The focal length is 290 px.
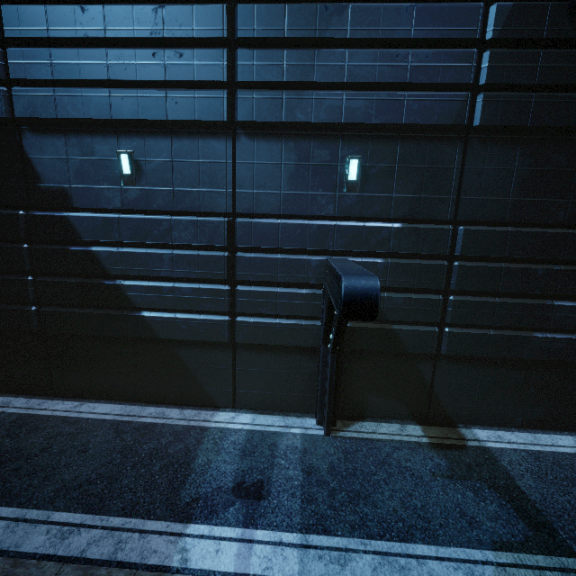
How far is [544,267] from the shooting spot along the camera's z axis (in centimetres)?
762

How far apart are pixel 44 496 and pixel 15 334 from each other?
18.1ft

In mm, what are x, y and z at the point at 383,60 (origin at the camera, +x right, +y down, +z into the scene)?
(2313, -5483, 6949)

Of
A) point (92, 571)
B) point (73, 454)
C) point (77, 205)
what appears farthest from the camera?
point (77, 205)

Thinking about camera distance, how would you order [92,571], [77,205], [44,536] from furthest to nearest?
[77,205] → [44,536] → [92,571]

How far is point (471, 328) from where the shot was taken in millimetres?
8102

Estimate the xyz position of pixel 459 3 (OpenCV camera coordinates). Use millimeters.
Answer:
(3979, -6610, 6684)

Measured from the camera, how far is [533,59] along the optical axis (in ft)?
22.2

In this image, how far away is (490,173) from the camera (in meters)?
7.46

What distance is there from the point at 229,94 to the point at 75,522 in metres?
9.91

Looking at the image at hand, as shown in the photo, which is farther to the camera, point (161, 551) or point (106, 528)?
point (106, 528)

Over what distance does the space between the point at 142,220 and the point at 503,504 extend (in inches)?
434

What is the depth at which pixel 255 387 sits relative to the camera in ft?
29.5

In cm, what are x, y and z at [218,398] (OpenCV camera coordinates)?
(-221, 349, 912)

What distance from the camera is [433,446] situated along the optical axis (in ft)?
25.7

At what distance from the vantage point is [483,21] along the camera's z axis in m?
6.93

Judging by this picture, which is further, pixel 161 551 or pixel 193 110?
pixel 193 110

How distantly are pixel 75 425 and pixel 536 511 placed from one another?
11.5 m

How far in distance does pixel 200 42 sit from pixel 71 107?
3781 millimetres

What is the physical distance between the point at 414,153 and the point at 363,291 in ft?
17.0

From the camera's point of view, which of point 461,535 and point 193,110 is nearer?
point 461,535

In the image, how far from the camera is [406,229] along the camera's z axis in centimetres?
764

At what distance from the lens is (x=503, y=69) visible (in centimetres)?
684
